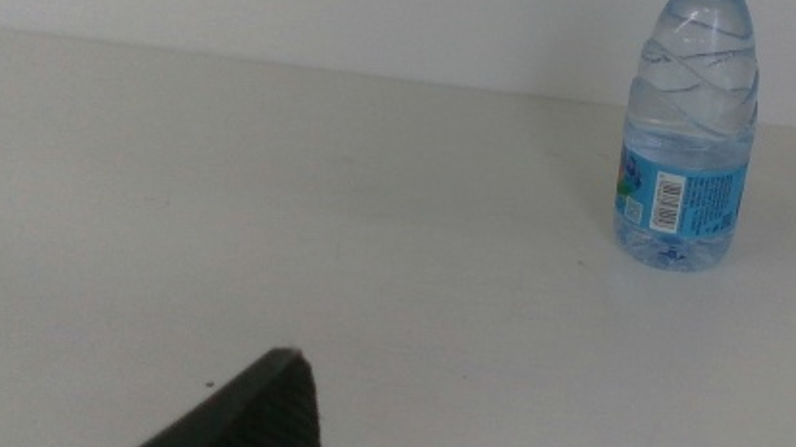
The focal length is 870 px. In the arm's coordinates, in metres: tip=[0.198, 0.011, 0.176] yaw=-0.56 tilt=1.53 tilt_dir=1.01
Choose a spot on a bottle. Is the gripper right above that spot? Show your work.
Bottle: pixel (692, 112)
Spot straight below the gripper: below the image
Offset right in the image ≈ 0.070 m
Offset up in the image ≈ 0.302 m
Image right, in the arm's axes = (cos(yaw), sin(yaw)) = (cos(-0.56), sin(-0.56)) = (0.847, -0.531)
Image up, in the arm's axes = (-sin(yaw), cos(yaw)) = (0.531, 0.847)
Move = offset right · image right + offset up · image up = 0.070 · (0.847, -0.531) + 0.302 · (0.531, 0.847) = (0.220, 0.219) m
New position = tip + move = (0.198, 0.011) + (0.220, 0.219) = (0.418, 0.230) m
Distance to move = √(0.220² + 0.219²) = 0.310 m
Lined up (within 0.02 m)? 0.310 ≥ 0.02, so no
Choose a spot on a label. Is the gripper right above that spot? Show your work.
Label: pixel (679, 201)
Spot straight below the gripper: below the image
Offset right in the image ≈ 0.070 m
Offset up in the image ≈ 0.307 m
Image right, in the arm's axes = (cos(yaw), sin(yaw)) = (cos(-0.56), sin(-0.56)) = (0.847, -0.531)
Image up, in the arm's axes = (-sin(yaw), cos(yaw)) = (0.531, 0.847)
Move = offset right · image right + offset up · image up = 0.070 · (0.847, -0.531) + 0.307 · (0.531, 0.847) = (0.222, 0.223) m
New position = tip + move = (0.198, 0.011) + (0.222, 0.223) = (0.420, 0.234) m
Distance to move = √(0.222² + 0.223²) = 0.315 m
Lined up (within 0.02 m)? 0.315 ≥ 0.02, so no
